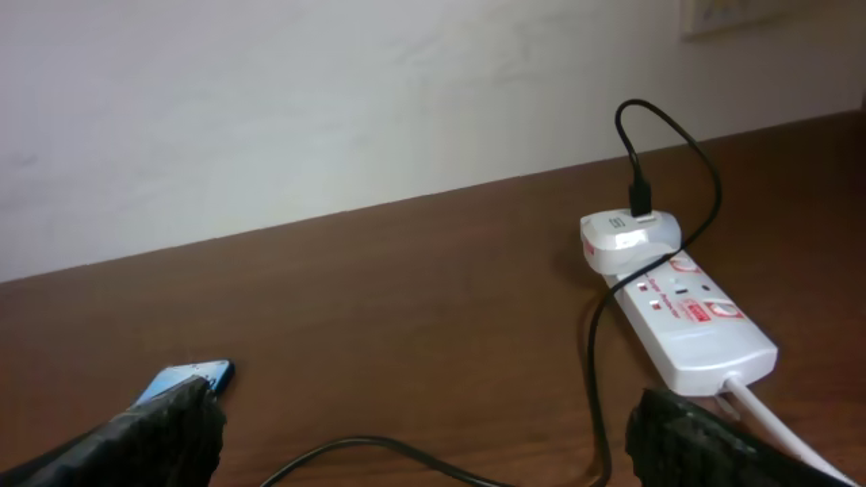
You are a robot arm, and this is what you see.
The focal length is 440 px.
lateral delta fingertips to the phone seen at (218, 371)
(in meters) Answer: 0.180 to the left
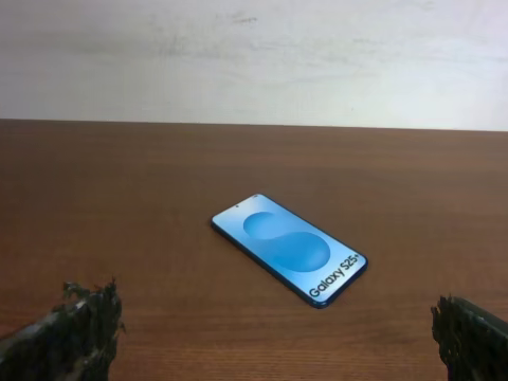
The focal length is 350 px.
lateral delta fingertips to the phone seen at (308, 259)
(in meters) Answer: 0.023 to the right
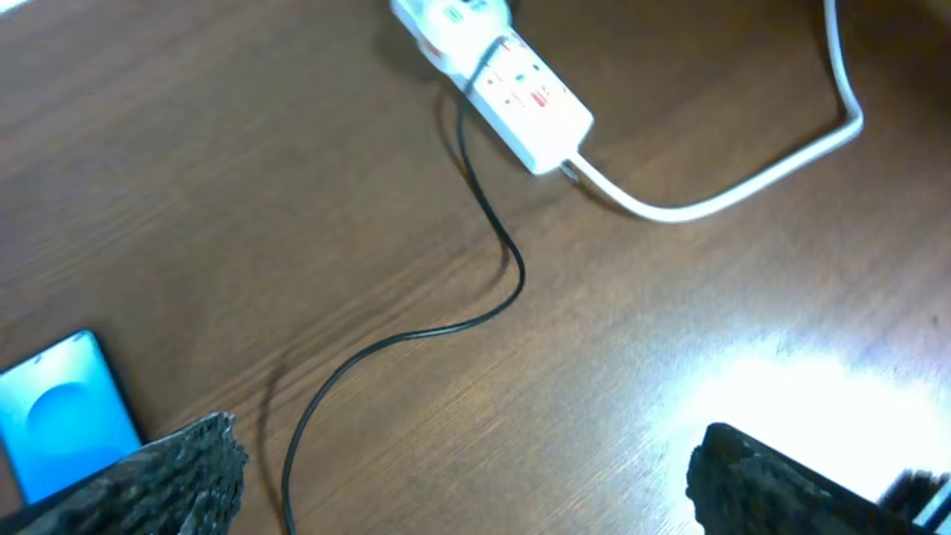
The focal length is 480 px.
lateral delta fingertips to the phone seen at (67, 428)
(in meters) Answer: 0.268 to the left
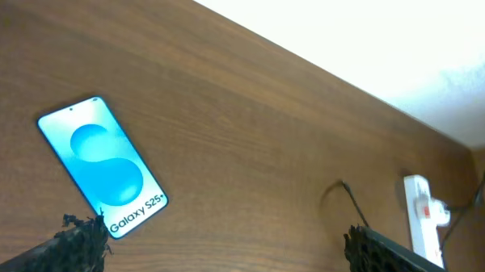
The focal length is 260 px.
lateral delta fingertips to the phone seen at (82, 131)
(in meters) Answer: 0.170 to the left
